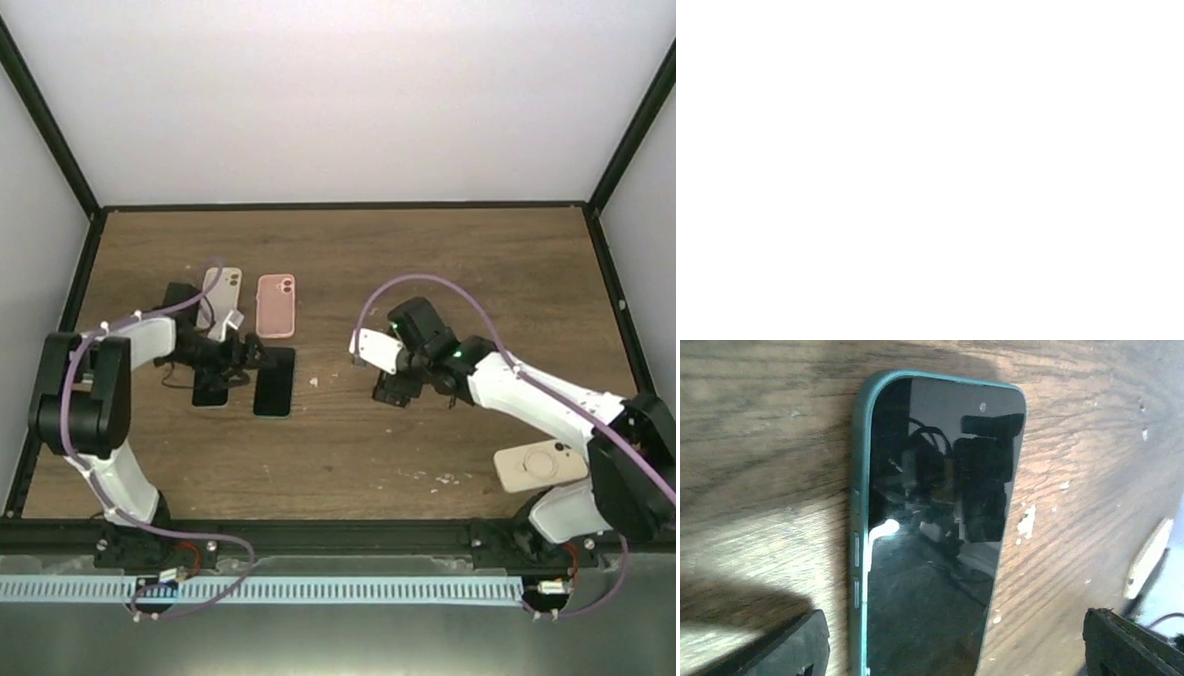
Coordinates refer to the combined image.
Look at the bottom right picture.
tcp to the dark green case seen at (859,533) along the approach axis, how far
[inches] ~0.3 inches
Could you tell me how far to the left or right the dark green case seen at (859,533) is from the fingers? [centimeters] Left: 2.6 centimeters
